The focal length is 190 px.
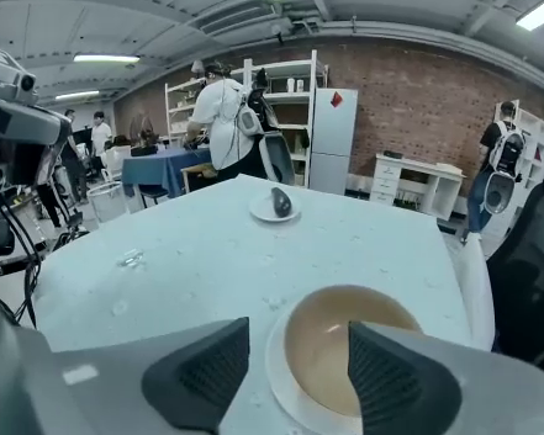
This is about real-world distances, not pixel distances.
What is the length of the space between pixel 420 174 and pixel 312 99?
1873 mm

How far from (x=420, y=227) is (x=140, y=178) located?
1913 mm

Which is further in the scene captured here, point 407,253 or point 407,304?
point 407,253

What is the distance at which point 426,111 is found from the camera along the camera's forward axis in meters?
1.907

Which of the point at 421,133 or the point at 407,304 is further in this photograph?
the point at 421,133

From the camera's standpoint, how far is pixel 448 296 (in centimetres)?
18.6

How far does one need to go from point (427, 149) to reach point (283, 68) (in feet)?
7.614

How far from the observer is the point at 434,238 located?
0.324 metres

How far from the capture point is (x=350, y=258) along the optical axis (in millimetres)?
288

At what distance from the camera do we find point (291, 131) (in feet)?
9.075

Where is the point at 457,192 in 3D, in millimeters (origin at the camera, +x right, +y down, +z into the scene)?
(2270, -354, 1655)

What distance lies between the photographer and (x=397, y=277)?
23.5cm

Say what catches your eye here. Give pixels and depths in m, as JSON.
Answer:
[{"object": "aubergine", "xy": [281, 203], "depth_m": 0.415}, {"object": "bowl", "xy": [337, 365], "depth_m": 0.133}]

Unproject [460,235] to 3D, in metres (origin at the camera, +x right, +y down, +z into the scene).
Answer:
(2.373, 0.198, 1.654)

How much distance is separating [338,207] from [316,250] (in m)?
0.211

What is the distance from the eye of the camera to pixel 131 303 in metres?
0.208

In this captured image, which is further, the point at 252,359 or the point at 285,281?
the point at 285,281

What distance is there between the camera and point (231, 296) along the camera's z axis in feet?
0.742
